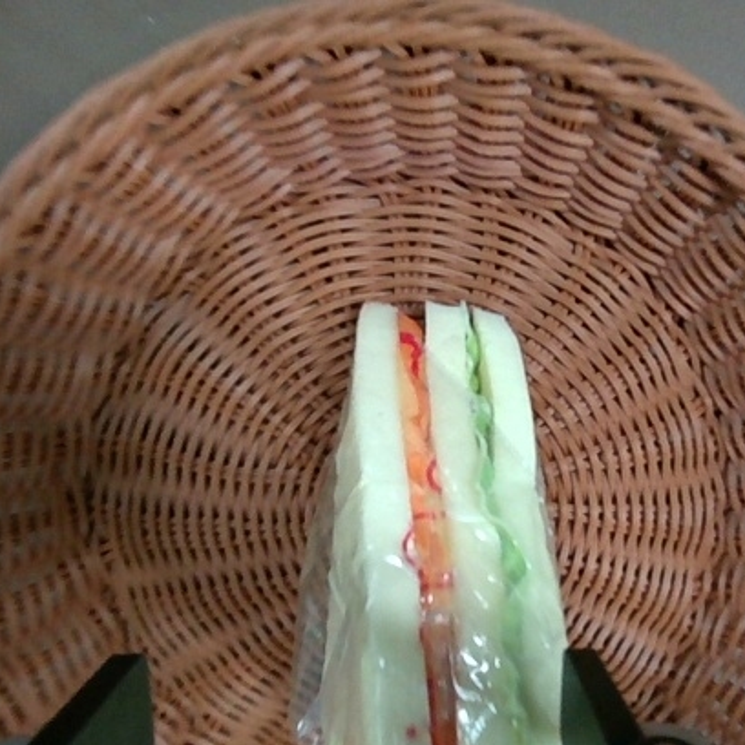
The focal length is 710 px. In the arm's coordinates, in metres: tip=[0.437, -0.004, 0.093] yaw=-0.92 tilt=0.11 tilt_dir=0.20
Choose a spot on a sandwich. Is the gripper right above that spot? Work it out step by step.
Sandwich: at (435, 623)
Spot straight below the gripper: (403, 674)
Error right in the picture: about 0.007 m
Error up in the picture: about 0.012 m
Picture right, in the arm's axes = (cos(yaw), sin(yaw)) = (cos(-0.92), sin(-0.92)) = (0.606, -0.796)
Picture up, in the arm's axes = (-sin(yaw), cos(yaw)) = (0.796, 0.606)
Move = error right * picture right + error up * picture up = 0.007 * (0.606, -0.796) + 0.012 * (0.796, 0.606) = (0.014, 0.002) m
Goal = tip + move = (0.437, -0.004) + (0.014, 0.002) = (0.451, -0.002) m
Distance to move = sqrt(0.014^2 + 0.002^2) = 0.014 m
Lined up (within 0.02 m)? 0.014 < 0.02, so yes
